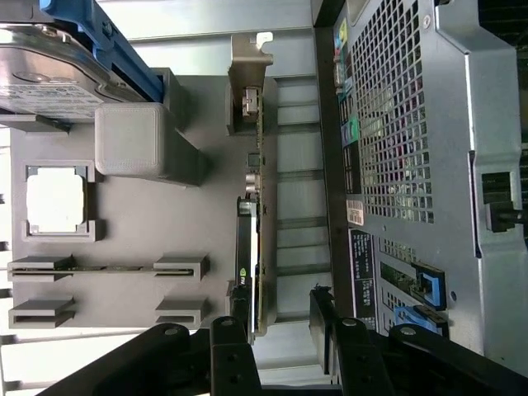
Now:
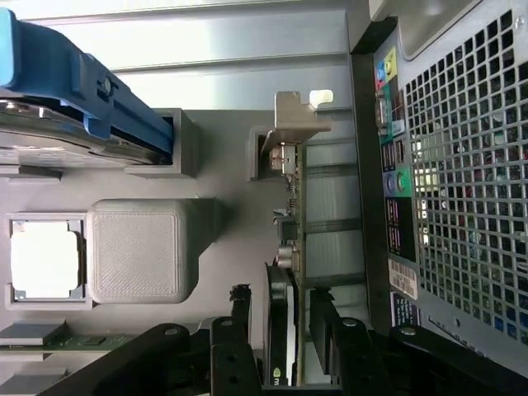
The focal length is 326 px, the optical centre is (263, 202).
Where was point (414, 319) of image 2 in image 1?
[368, 252]
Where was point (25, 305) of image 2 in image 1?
[38, 238]
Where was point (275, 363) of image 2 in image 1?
[241, 265]
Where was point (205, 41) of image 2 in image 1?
[196, 16]
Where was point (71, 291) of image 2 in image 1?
[77, 226]
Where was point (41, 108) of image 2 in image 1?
[64, 33]
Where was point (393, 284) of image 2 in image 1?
[349, 220]
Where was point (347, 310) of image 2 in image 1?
[314, 248]
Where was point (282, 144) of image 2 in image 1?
[246, 88]
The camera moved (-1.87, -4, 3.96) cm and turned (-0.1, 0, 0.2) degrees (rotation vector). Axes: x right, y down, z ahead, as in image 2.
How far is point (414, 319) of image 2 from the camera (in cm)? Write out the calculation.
In image 1: (368, 252)
Lens distortion: small
With the camera's turn undone = (368, 252) rotated by (0.1, 0, -0.2) degrees = (368, 251)
Shift in y = 251 − 319 = -68 px
Pixels from centre = 251 − 202 = 49 px
Depth = (focal length × move down − pixels from centre × move ahead) / shift = (326 × (-4) − 49 × 3.96) / (-68) = (-1304 − 194.04) / (-68) = -1498.04 / (-68) = 22.0 cm
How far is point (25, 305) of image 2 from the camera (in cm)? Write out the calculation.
In image 1: (38, 238)
Lens distortion: small
With the camera's turn undone = (38, 238) rotated by (0.1, 0, -0.2) degrees = (38, 238)
Shift in y = 238 − 305 = -67 px
Pixels from centre = 238 − 202 = 36 px
Depth = (focal length × move down − pixels from centre × move ahead) / shift = (326 × (-4) − 36 × 3.96) / (-67) = (-1304 − 142.56) / (-67) = -1446.56 / (-67) = 21.6 cm
